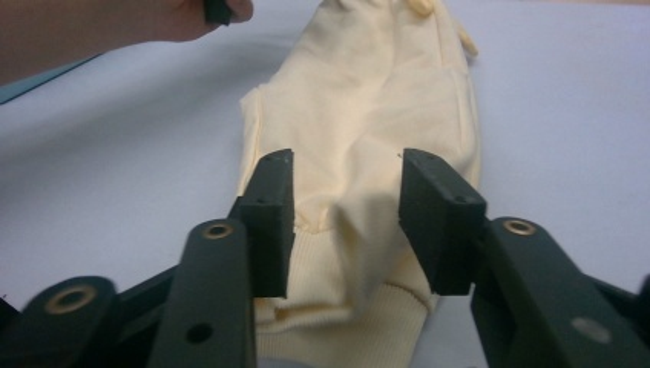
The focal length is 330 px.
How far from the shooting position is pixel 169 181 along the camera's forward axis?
0.740 feet

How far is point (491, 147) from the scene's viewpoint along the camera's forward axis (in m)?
0.218

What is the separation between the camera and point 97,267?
18.3 cm

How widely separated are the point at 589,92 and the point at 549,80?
29mm

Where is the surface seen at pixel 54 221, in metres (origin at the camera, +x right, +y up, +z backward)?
(-0.172, -0.024, -0.211)

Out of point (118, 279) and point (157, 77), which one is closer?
point (118, 279)

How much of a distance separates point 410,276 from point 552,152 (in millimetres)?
140

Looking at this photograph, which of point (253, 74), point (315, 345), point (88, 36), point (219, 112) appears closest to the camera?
point (315, 345)

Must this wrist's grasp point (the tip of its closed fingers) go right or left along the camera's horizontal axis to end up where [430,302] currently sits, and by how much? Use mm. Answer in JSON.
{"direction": "right", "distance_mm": 35}

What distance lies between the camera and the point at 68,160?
10.02 inches

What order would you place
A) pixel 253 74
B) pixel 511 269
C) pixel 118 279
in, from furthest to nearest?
1. pixel 253 74
2. pixel 118 279
3. pixel 511 269

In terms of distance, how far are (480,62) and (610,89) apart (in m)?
0.098

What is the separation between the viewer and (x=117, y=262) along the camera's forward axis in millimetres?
184

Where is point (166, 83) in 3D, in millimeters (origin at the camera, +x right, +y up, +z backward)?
(-155, 99, -326)

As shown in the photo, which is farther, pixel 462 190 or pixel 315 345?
pixel 315 345

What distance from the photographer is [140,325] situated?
61 millimetres

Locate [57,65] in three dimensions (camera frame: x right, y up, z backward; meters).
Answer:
(-0.164, 0.073, -0.203)

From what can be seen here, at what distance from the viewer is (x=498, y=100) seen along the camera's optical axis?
253mm

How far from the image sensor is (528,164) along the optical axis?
8.05 inches

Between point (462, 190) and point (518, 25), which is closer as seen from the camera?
point (462, 190)

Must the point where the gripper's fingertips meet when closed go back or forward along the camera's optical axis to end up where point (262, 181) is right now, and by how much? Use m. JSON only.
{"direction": "back", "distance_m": 0.025}

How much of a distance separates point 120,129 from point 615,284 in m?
0.339

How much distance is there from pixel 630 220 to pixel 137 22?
310 millimetres

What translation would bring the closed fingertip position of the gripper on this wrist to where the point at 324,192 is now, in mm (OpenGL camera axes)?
(-9, 2, -63)

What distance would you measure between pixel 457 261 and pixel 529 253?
0.018m

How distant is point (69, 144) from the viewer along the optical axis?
26.8 centimetres

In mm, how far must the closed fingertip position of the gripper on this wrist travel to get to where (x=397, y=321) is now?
55
